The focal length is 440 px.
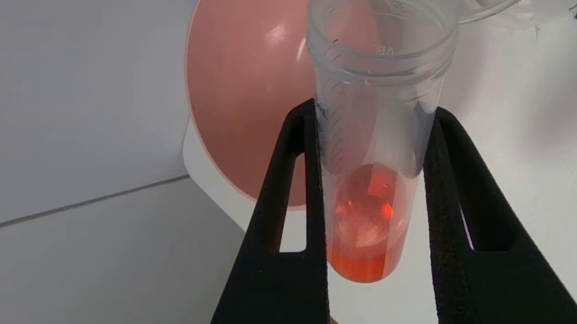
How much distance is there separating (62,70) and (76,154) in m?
0.07

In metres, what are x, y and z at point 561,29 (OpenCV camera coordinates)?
(0.140, -0.068, 0.210)

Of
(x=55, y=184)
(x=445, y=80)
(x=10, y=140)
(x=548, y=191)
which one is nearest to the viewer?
(x=548, y=191)

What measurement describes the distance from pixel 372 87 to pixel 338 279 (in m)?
0.28

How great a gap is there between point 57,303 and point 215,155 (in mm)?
257

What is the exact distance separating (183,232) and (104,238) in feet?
0.34

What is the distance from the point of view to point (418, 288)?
0.30m

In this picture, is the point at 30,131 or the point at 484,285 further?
the point at 30,131

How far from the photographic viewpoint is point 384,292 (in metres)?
0.32

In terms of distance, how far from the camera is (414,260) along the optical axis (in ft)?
0.98

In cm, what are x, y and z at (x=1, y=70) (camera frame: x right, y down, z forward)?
(-17.4, -5.7, 28.4)

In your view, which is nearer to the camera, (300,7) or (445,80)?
(445,80)

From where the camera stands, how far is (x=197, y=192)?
1.634 ft

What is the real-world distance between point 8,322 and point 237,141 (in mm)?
271

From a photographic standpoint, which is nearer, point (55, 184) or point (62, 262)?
point (55, 184)

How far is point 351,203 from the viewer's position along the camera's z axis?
0.12 metres

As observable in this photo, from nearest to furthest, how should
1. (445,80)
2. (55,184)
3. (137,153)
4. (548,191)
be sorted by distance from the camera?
(548,191) < (445,80) < (55,184) < (137,153)

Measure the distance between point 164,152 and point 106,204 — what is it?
66 millimetres

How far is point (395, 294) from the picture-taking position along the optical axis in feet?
1.04

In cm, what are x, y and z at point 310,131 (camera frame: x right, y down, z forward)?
(0.6, -0.8, 11.6)

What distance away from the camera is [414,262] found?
29.9cm

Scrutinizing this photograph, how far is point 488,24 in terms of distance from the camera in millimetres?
233

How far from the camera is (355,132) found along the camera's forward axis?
10.6cm
